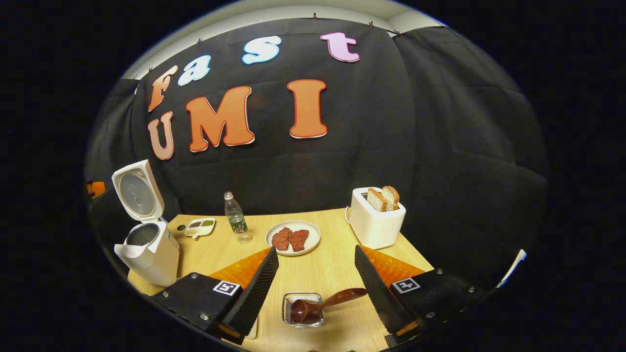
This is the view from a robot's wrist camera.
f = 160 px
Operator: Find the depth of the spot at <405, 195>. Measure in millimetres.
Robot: 791
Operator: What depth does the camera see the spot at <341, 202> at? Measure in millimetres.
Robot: 769
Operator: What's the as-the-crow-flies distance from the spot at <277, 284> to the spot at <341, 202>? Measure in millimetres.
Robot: 537
